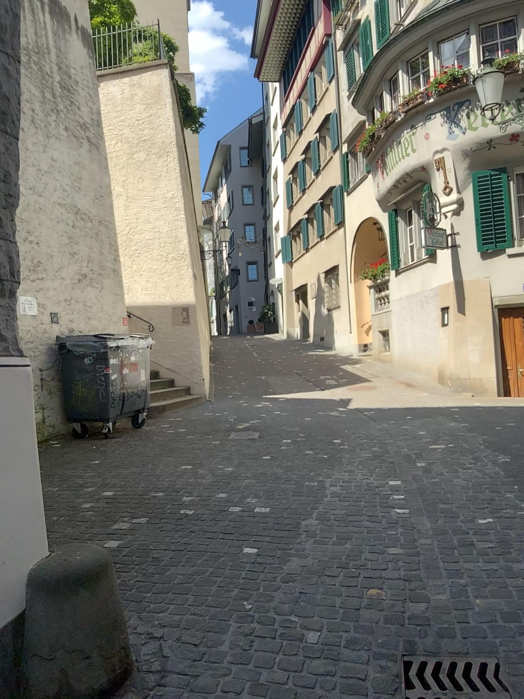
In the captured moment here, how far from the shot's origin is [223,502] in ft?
14.4

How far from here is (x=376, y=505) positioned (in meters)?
4.21

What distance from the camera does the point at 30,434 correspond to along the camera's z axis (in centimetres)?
218

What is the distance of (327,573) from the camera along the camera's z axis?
10.1ft

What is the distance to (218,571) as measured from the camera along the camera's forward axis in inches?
123

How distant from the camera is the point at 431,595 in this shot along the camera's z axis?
2.79 m

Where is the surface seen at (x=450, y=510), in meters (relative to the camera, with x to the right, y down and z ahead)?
(1.29, 1.12, 4.00)

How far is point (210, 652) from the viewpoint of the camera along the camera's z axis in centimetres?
234

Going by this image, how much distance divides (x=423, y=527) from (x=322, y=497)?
3.13 ft

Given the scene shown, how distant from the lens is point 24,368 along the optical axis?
2.15 meters

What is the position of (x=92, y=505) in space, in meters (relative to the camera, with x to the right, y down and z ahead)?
(-1.27, 1.18, 4.34)

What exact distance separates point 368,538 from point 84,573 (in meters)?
1.97

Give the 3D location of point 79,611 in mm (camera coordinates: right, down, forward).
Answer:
(-654, 939, 2070)

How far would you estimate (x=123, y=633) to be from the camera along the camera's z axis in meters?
2.17

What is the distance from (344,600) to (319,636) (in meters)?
0.34
